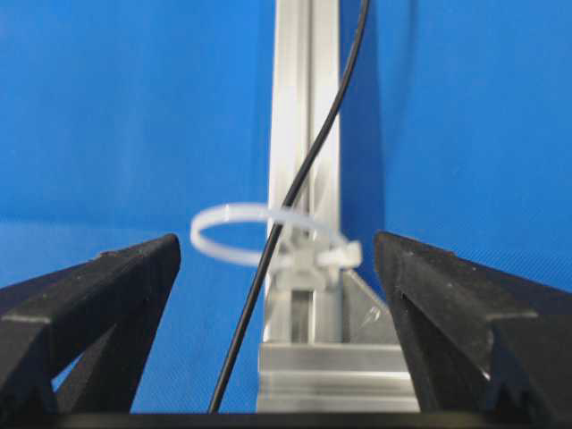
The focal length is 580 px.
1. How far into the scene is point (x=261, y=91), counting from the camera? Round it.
Approximately 29cm.
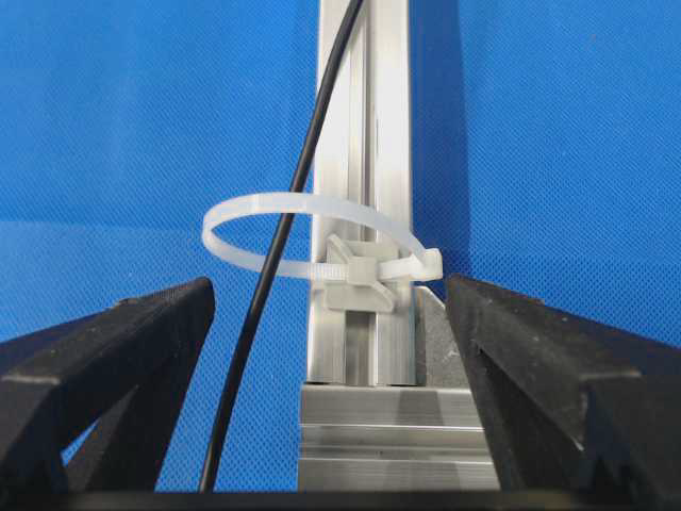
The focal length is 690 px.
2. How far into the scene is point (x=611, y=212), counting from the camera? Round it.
Approximately 23cm.
